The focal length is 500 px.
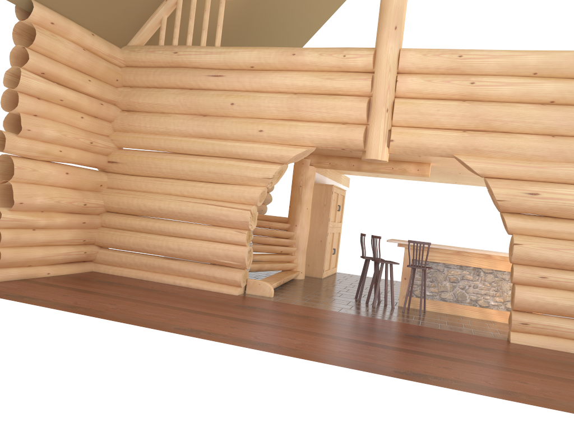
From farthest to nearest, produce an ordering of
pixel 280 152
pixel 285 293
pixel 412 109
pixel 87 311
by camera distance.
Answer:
pixel 285 293
pixel 280 152
pixel 412 109
pixel 87 311

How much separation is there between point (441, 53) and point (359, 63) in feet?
4.40

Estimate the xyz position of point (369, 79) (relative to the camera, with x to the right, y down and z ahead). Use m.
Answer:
(1.39, -2.28, 8.36)

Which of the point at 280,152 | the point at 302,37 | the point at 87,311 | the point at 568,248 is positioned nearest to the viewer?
the point at 87,311

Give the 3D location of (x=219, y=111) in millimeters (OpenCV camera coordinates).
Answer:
(-1244, -1916, 9157)

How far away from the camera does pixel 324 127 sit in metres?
8.53

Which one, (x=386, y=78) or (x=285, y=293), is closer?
(x=386, y=78)

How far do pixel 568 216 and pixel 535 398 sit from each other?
11.7ft

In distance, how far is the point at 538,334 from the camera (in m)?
7.51

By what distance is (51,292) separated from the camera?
24.0 feet

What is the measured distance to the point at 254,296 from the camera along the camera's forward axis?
8.93 meters

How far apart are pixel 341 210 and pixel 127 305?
27.2ft

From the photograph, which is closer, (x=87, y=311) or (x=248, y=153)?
(x=87, y=311)

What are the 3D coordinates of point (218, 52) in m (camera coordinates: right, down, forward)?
(-1.27, -3.00, 9.17)

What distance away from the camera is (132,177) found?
383 inches

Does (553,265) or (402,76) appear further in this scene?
(402,76)

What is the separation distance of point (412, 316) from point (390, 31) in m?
4.84

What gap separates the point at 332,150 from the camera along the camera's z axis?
36.0 ft

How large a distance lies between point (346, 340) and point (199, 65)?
5.83m

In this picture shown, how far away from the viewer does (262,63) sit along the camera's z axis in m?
8.95

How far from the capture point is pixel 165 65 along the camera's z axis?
960 centimetres

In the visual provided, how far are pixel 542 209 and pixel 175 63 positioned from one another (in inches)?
271

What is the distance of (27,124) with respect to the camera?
7.76 m
